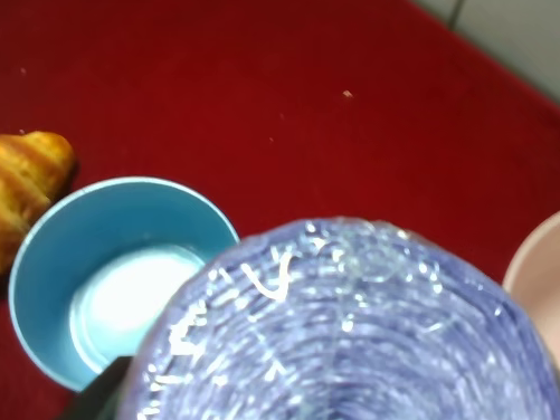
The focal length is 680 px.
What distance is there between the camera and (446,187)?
16.89 inches

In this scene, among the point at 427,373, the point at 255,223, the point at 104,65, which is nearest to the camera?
the point at 427,373

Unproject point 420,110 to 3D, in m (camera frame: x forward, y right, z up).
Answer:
(0.450, 0.093, 0.066)

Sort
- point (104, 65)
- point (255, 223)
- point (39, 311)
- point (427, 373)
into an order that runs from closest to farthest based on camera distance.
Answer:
1. point (427, 373)
2. point (39, 311)
3. point (255, 223)
4. point (104, 65)

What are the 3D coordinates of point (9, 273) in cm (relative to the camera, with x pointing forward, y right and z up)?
(39.3, -15.3, -3.6)

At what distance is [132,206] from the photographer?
0.377 meters

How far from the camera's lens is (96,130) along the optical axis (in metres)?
0.434

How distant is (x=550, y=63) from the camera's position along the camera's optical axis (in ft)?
1.469

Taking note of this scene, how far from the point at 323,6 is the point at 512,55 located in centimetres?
13.4

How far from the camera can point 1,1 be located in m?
0.470

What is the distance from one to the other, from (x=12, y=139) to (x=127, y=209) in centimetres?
8.4

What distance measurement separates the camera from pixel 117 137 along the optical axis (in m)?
0.432

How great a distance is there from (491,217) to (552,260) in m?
0.060

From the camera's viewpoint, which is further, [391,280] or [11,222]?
[11,222]

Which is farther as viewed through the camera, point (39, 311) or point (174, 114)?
point (174, 114)

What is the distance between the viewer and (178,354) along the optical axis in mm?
85

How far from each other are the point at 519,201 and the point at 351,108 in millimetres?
122

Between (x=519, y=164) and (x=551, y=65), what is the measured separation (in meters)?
0.071

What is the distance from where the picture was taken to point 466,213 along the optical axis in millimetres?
422

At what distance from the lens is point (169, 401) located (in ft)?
0.268

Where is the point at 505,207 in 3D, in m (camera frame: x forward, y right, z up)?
(0.425, 0.142, 0.002)

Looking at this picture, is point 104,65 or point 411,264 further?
point 104,65

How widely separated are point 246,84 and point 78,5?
128mm
